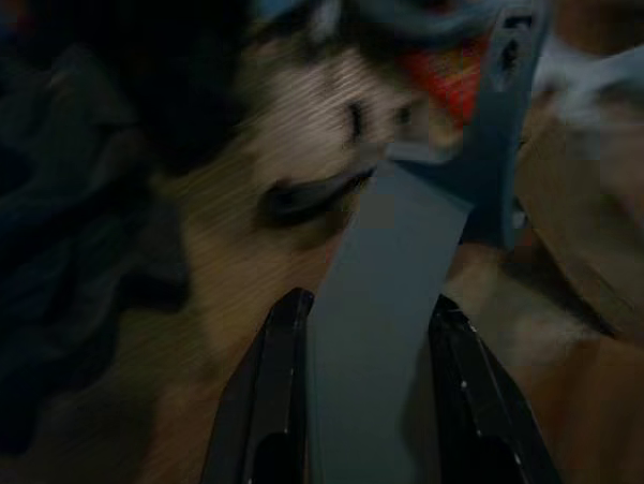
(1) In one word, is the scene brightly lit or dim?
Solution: Dim
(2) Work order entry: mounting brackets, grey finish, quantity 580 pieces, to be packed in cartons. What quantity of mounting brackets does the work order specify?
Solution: 580 pieces
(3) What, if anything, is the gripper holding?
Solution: The gripper is holding a grey, flat, strip-like piece with a bend in it.
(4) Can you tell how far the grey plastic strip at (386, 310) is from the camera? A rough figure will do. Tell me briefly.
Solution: Roughly 9 centimeters from the viewpoint.
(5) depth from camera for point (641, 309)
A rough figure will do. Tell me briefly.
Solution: I'd estimate 15 centimeters.
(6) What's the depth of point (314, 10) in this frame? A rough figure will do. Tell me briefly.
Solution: Roughly 20 centimeters.
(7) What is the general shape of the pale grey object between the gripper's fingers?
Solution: Long, flat and bent
